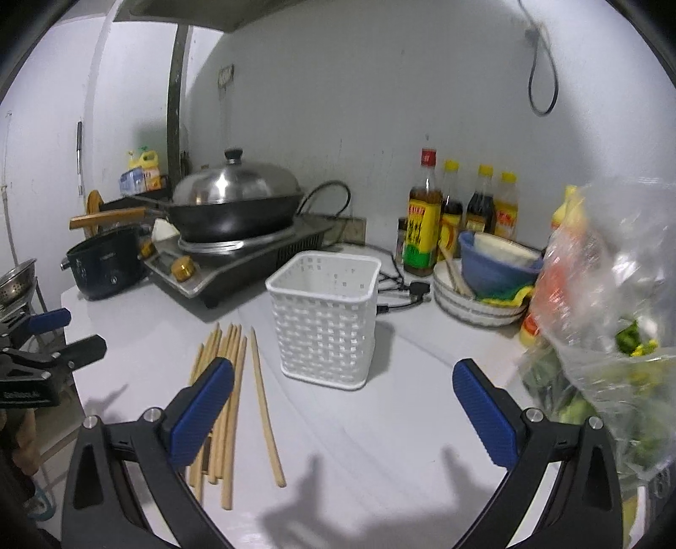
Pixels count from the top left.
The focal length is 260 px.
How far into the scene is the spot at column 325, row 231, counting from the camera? ~58 centimetres
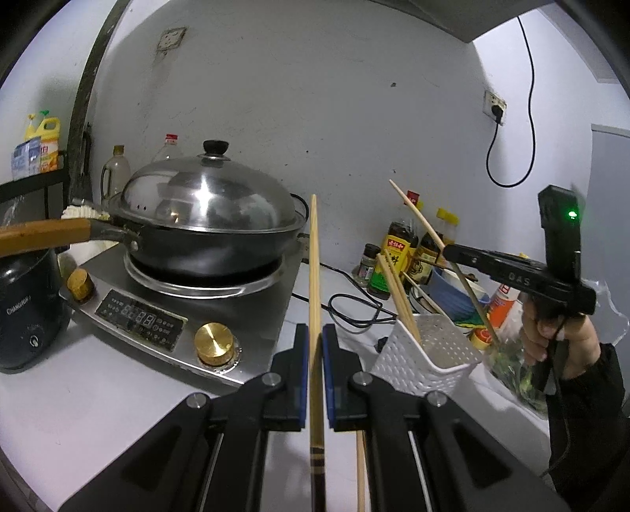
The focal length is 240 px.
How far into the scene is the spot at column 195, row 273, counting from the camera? ~27 centimetres
